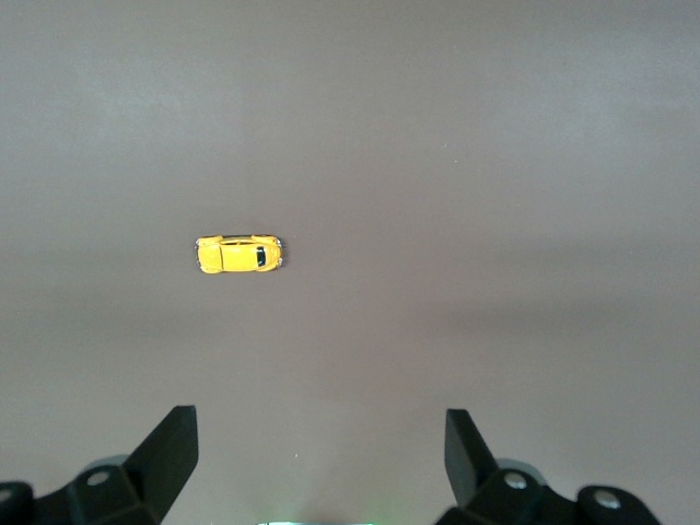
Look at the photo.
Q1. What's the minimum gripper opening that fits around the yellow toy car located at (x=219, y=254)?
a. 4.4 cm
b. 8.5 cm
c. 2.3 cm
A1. a.

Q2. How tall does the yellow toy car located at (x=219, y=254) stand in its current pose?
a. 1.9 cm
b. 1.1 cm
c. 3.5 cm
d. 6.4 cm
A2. c.

